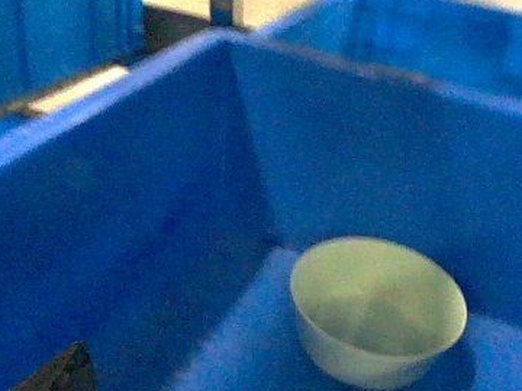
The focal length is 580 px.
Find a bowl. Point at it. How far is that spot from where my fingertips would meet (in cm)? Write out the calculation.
Where the fingertips would meet: pixel (331, 367), depth ~ 10.1 cm
Bowl: pixel (377, 310), depth ~ 44.5 cm
Ahead = object depth - fingertip depth = 44.5 - 10.1 = 34.4 cm
Right of the fingertips ~ 6.6 cm
Down from the fingertips ~ 3.4 cm
Distance = sqrt(ahead**2 + right**2 + down**2) = sqrt(34.4**2 + 6.6**2 + 3.4**2) = 35.2 cm
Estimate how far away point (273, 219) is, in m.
0.483
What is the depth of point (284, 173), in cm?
45.6
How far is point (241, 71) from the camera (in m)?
0.424
